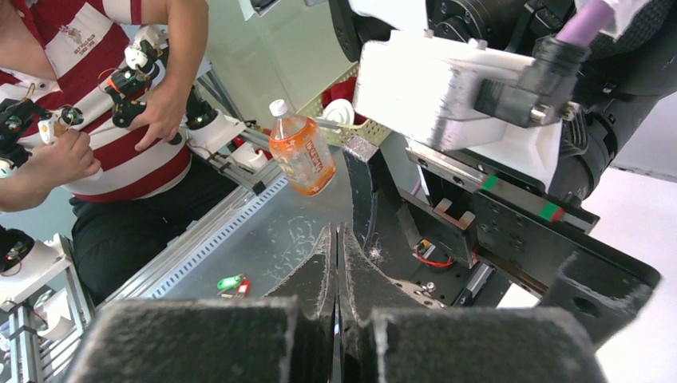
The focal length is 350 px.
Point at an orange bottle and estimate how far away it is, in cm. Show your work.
Pixel: (299, 149)
Edge pixels: (272, 103), (323, 188)
Size in the image = sqrt((323 - 272)**2 + (188 - 103)**2) = 99 px
True size ~ 19.8 cm
Distance from the camera = focal length * true size / size in the image = 350 * 19.8 / 99 = 70.0 cm
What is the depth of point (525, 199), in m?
0.127
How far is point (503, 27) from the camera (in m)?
0.193
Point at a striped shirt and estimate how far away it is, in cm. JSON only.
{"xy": [83, 39], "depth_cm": 74.7}
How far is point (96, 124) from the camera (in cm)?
78.1
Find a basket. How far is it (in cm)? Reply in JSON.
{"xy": [370, 131], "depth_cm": 72.8}
